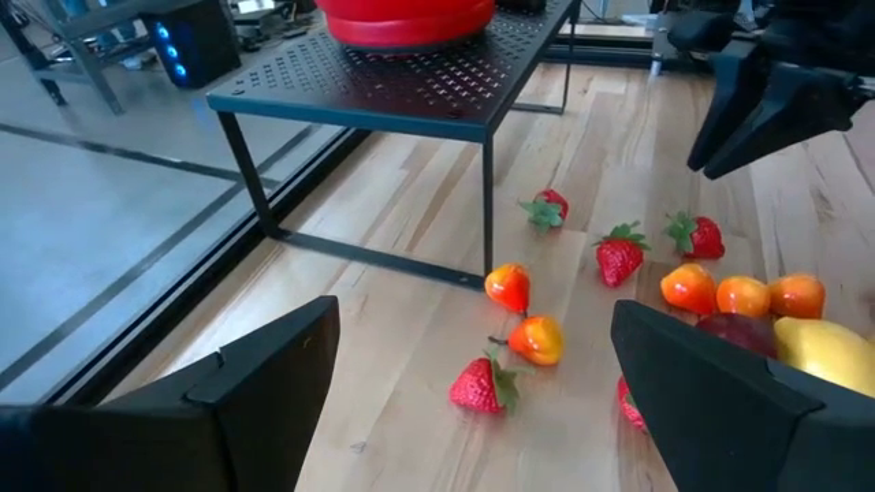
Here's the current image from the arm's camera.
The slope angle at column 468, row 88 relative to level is 1°.
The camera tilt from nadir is 48°.
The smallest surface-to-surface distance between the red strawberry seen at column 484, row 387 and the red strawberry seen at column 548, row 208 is 5.6 inches.
